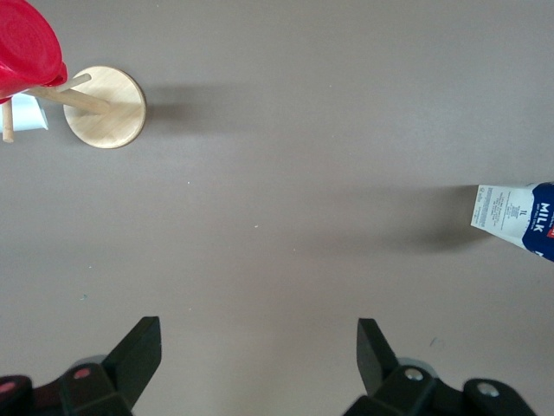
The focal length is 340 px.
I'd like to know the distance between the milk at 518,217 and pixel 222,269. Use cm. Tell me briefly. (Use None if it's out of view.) The vector from the milk at 518,217 to pixel 222,269 has a length of 46.2 centimetres.
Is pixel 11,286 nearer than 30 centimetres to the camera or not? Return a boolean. False
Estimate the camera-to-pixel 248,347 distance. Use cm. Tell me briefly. The distance between the lens and pixel 248,347 is 60.1 centimetres.
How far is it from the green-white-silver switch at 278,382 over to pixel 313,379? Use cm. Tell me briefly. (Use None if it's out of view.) None
